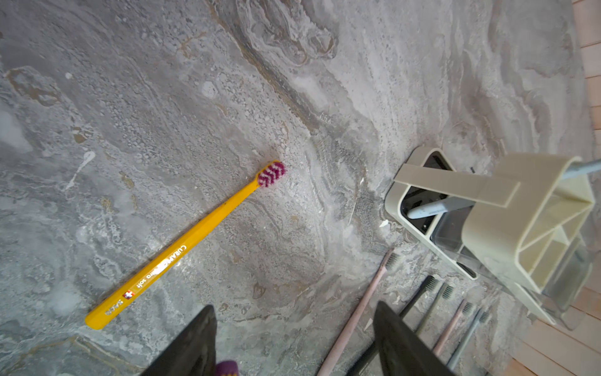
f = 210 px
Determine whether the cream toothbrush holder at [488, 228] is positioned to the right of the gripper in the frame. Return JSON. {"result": true}
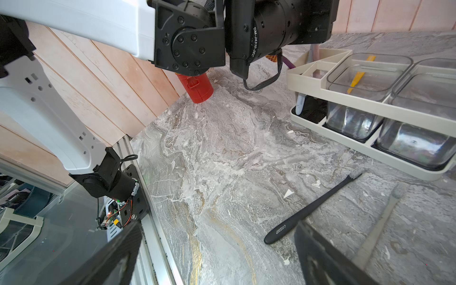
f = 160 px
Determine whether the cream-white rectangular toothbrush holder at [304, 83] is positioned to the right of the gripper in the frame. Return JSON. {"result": true}
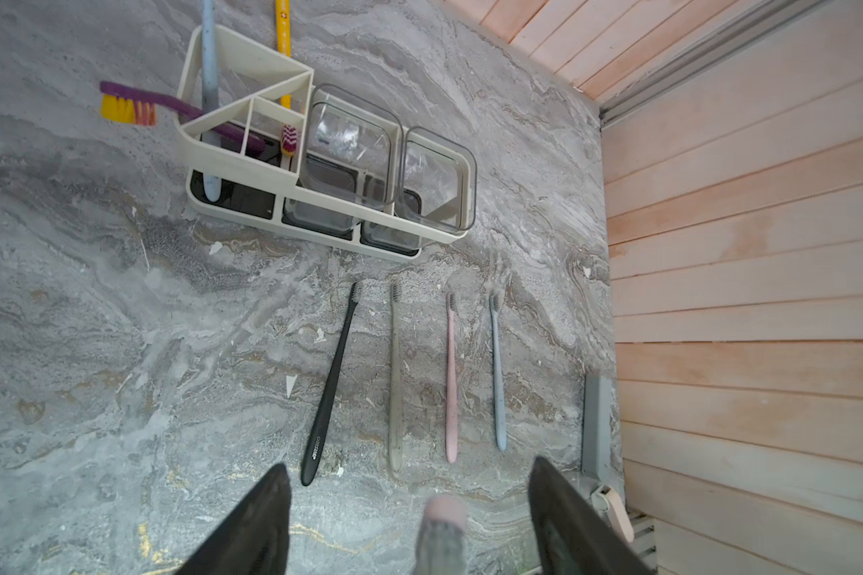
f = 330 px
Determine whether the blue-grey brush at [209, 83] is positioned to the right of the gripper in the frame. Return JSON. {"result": false}
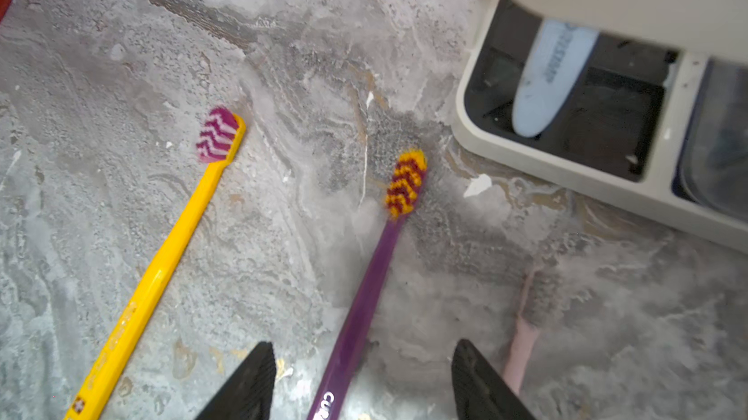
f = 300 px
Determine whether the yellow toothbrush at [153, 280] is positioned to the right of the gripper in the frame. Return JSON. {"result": false}
